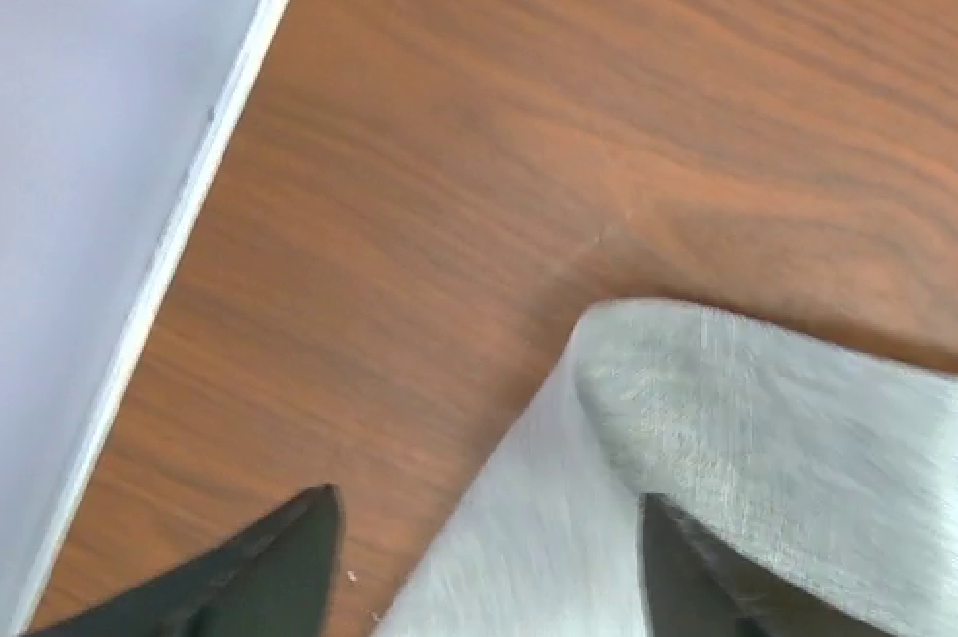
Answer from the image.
* **lateral gap from the gripper to the cloth at pixel (951, 511):** right by 14 centimeters
* **remaining gripper advance to the cloth at pixel (951, 511):** 4 centimeters
